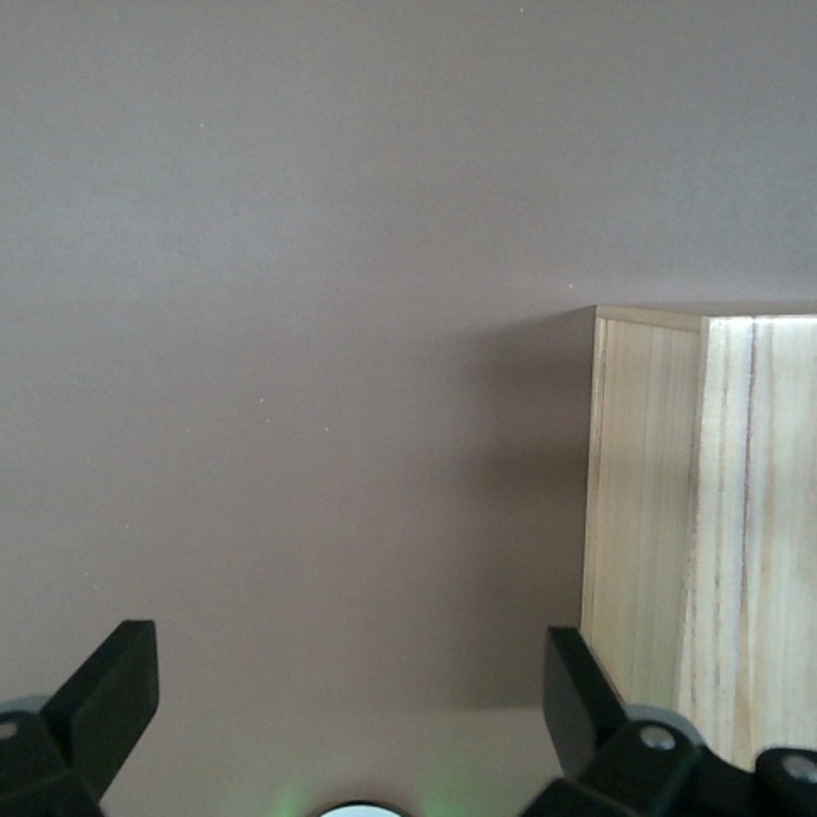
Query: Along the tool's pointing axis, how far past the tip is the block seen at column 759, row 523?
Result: 0.26 meters
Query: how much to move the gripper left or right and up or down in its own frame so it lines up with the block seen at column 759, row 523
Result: 0.25 meters to the right / 0.03 meters down
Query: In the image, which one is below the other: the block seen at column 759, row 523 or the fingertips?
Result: the fingertips
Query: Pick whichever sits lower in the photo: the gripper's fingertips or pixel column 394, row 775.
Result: pixel column 394, row 775
